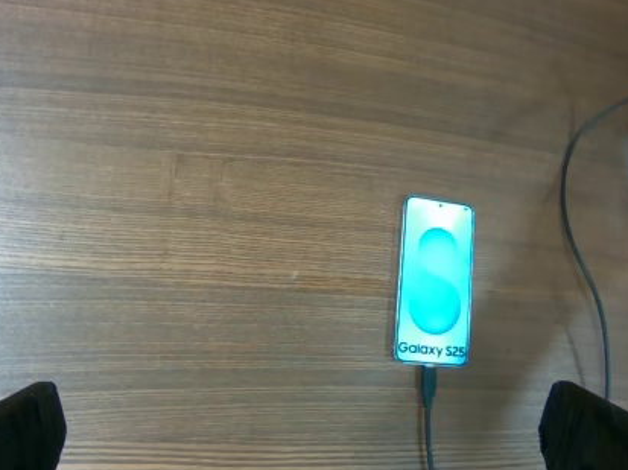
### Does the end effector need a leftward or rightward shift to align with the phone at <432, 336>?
For the phone at <432, 336>, it's right.

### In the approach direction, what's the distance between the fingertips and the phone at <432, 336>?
27.5 centimetres or so.

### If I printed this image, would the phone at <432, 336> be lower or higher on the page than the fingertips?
The phone at <432, 336> is higher in the image.

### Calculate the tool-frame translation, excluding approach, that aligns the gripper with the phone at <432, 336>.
You'd move 10.9 centimetres to the right and 19.7 centimetres down.

